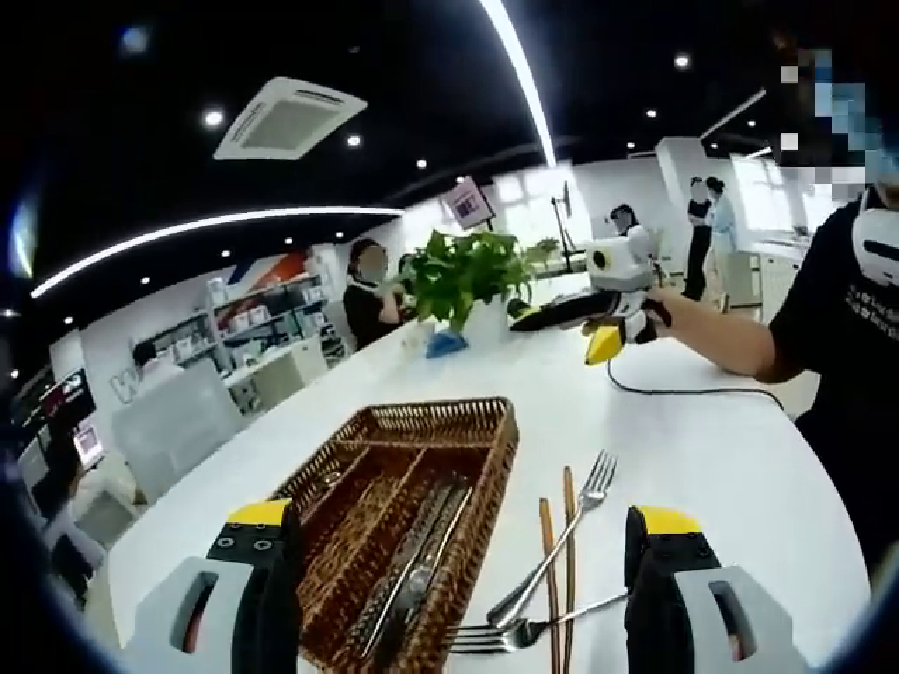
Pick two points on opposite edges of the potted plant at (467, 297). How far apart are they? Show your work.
Real size ≈ 26.8 cm
Opposite edges: (467, 235), (467, 339)
Size in the image = 339 - 235 = 104 px
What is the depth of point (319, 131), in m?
1.568
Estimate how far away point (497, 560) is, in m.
0.207
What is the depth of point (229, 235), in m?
2.882
